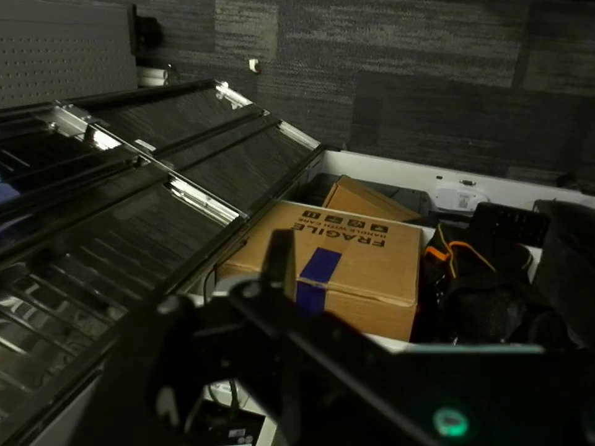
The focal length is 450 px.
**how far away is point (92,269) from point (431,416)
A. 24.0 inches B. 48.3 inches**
A

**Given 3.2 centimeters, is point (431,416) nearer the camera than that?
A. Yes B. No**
B

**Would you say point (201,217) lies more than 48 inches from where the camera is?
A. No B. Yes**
A

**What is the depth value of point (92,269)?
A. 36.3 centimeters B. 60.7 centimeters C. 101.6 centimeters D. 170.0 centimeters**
B

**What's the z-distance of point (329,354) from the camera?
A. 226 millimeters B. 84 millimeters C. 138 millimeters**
B

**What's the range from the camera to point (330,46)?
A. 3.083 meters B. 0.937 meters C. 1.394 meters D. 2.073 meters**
C

